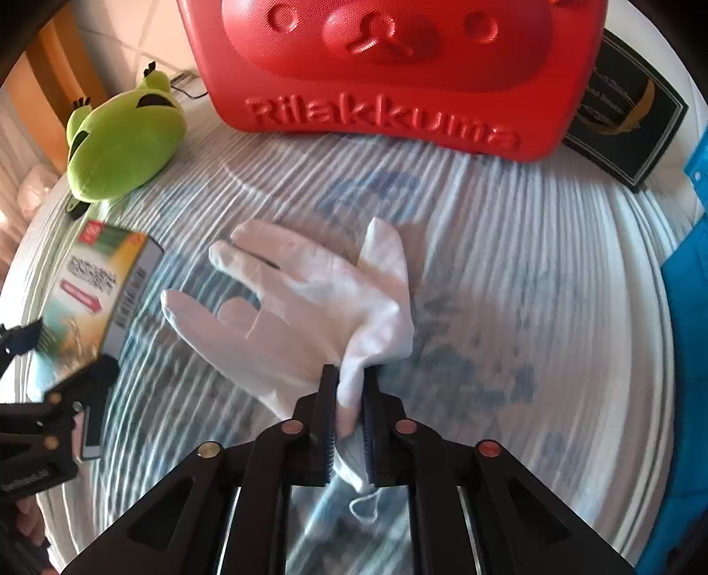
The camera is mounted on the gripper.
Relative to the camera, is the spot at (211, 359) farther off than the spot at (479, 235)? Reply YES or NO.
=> NO
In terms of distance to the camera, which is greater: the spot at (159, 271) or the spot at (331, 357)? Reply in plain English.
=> The spot at (159, 271), by depth.
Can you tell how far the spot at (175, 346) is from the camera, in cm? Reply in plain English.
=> 12.7 centimetres from the camera.
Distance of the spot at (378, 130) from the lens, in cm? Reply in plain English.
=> Depth: 16.2 centimetres.
